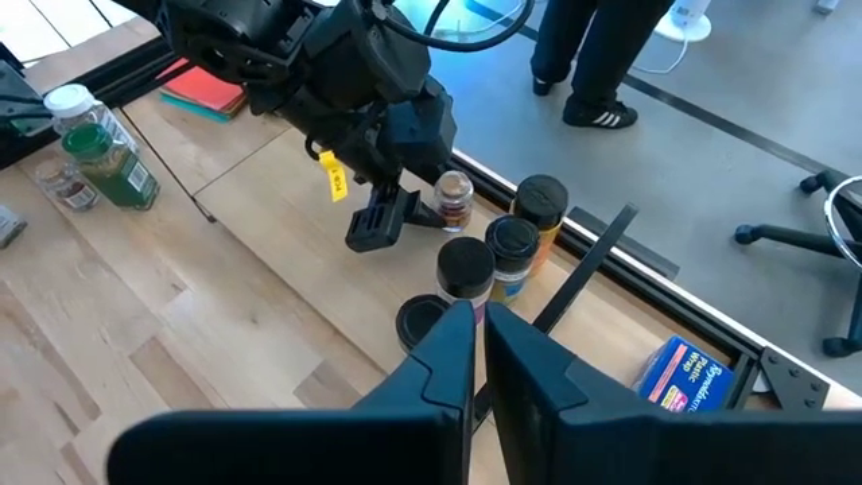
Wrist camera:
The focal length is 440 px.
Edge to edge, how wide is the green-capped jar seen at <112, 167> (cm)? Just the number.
5.5
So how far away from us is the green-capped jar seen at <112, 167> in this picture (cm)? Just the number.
48.3
